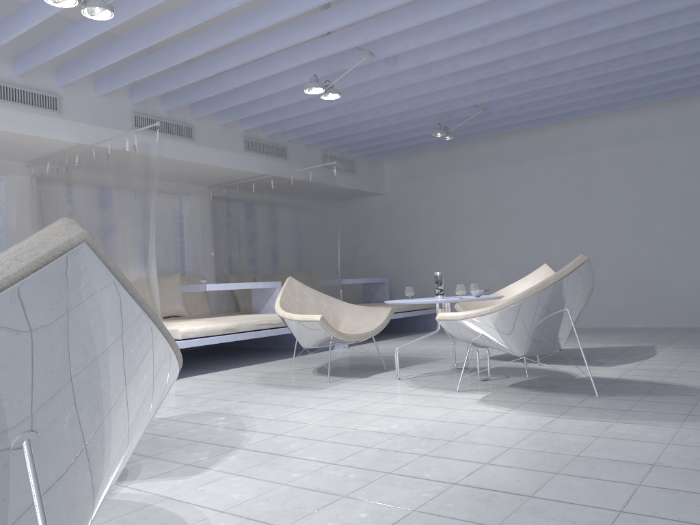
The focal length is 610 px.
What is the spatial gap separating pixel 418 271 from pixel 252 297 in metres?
2.77

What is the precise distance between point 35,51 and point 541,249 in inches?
232

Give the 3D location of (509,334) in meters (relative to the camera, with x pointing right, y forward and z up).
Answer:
(0.86, 3.28, -0.39)

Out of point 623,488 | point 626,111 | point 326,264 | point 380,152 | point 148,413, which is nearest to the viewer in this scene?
point 148,413

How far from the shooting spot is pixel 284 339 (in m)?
6.75

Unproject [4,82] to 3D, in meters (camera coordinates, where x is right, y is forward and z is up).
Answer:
(-2.69, 4.72, 1.40)

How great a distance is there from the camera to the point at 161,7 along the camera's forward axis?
510 cm

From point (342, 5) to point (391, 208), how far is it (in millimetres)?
4984

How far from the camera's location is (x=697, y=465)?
2.00 metres

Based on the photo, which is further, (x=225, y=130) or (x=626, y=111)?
(x=626, y=111)

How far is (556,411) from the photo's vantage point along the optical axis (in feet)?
9.51

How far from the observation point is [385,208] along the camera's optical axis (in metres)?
9.08

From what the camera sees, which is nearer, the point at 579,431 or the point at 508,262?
the point at 579,431

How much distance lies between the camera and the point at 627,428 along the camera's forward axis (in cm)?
252

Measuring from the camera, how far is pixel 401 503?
1800 mm

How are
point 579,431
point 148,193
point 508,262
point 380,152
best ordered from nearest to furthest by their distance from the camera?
point 579,431
point 148,193
point 508,262
point 380,152

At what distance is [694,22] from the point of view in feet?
14.6

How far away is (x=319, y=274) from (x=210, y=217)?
1908 millimetres

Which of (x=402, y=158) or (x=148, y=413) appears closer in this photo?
(x=148, y=413)

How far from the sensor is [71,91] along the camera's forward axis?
5165 mm

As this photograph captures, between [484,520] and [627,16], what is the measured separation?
13.3ft

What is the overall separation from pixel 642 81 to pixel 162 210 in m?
5.42

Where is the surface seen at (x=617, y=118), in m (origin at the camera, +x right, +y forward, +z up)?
(3.16, 7.15, 1.70)
